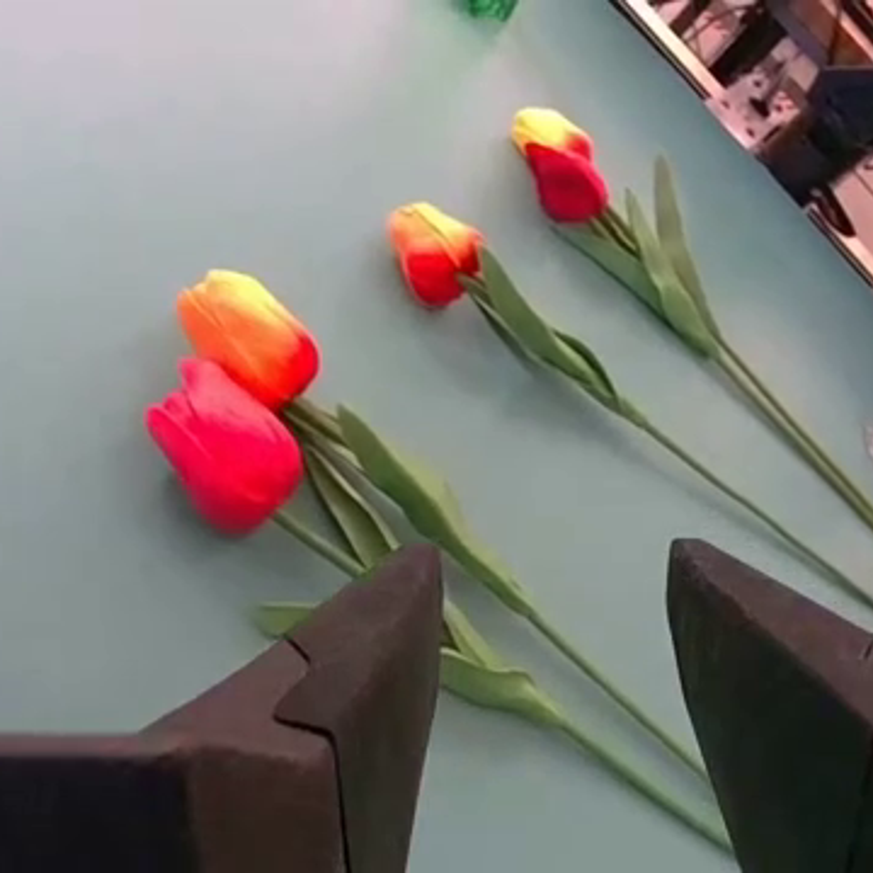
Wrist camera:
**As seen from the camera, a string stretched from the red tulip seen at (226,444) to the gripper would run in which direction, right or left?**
right

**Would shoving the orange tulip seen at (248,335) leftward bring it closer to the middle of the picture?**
no

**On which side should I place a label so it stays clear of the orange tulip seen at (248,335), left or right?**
right

